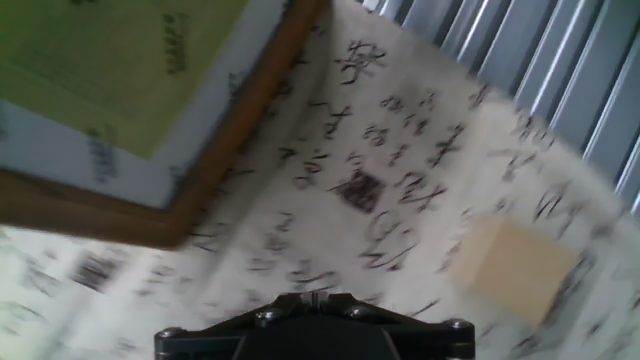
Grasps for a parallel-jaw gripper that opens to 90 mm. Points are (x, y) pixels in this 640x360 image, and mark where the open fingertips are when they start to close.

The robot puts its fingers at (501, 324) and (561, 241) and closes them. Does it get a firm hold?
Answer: Yes

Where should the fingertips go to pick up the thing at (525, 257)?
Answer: [[481, 308], [524, 223]]

